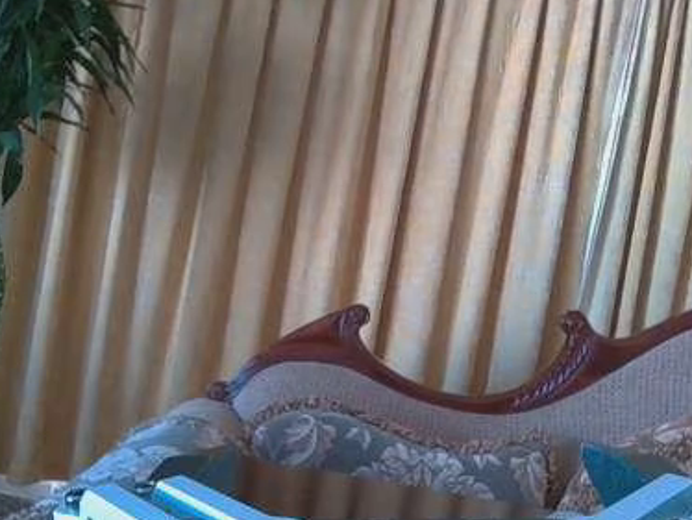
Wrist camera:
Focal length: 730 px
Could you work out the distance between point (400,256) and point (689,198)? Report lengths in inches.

About 39.0 inches

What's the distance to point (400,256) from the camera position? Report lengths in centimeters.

About 242.1 centimeters

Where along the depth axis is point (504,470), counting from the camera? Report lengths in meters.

About 1.617 meters

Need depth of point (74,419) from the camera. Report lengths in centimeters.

About 246.5 centimeters

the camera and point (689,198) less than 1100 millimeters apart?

No

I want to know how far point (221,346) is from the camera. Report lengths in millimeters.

About 2477 millimeters

